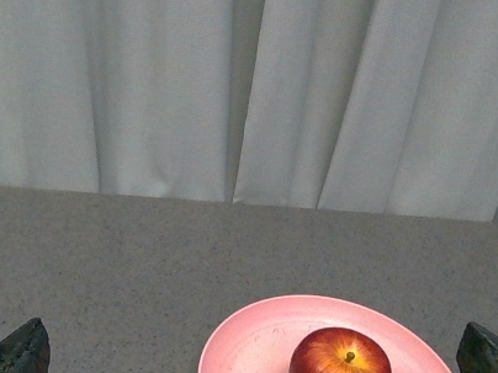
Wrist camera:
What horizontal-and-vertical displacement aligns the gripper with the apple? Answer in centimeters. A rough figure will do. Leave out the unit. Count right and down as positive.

(9, 20)

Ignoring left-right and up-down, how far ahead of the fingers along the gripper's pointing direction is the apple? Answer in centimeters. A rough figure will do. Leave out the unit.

19

